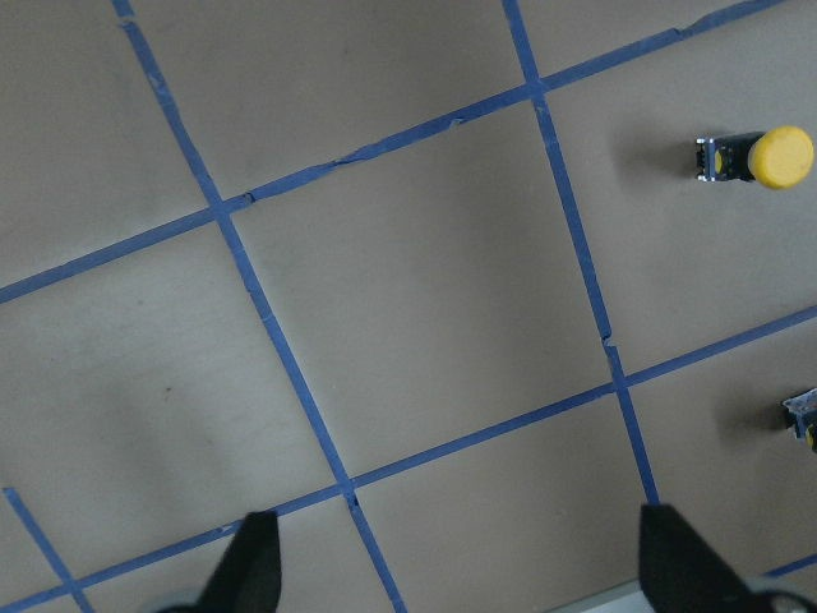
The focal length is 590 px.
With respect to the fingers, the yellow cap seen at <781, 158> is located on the right.
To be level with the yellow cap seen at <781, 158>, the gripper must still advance 21.2 cm.
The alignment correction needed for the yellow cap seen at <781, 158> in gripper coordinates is 21.5 cm right and 13.0 cm up.
